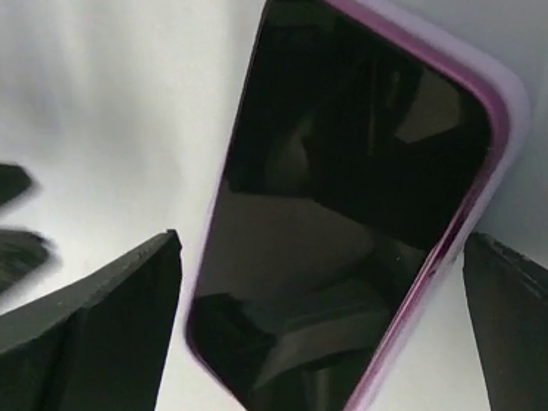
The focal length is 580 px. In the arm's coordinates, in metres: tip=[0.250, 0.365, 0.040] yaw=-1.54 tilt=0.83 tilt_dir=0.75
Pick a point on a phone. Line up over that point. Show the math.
Phone: pixel (343, 238)
Going straight down, the gripper lands at: (338, 238)
Gap right in the picture: about 0.002 m
Gap up in the picture: about 0.000 m
Picture right, in the arm's axes = (cos(yaw), sin(yaw)) = (cos(-1.54), sin(-1.54)) = (0.031, -1.000)
Picture up, in the arm's axes = (-sin(yaw), cos(yaw)) = (1.000, 0.031)
Move = gap right * picture right + gap up * picture up = 0.002 * (0.031, -1.000) + 0.000 * (1.000, 0.031) = (0.000, -0.002) m
New position = tip + move = (0.250, 0.365) + (0.000, -0.002) = (0.250, 0.363) m
Length of the move = sqrt(0.000^2 + (-0.002)^2) = 0.002 m
Lined up before moving (within 0.02 m)? 0.002 < 0.02, so yes
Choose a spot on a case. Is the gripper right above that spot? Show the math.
Case: pixel (510, 113)
Going straight down, the gripper lands at: (338, 238)
Gap right in the picture: about 0.040 m
Gap up in the picture: about 0.037 m
Picture right, in the arm's axes = (cos(yaw), sin(yaw)) = (cos(-1.54), sin(-1.54)) = (0.031, -1.000)
Picture up, in the arm's axes = (-sin(yaw), cos(yaw)) = (1.000, 0.031)
Move = gap right * picture right + gap up * picture up = 0.040 * (0.031, -1.000) + 0.037 * (1.000, 0.031) = (0.038, -0.039) m
New position = tip + move = (0.250, 0.365) + (0.038, -0.039) = (0.288, 0.326) m
Length of the move = sqrt(0.038^2 + (-0.039)^2) = 0.054 m
Lined up (within 0.02 m)? 0.054 >= 0.02, so no
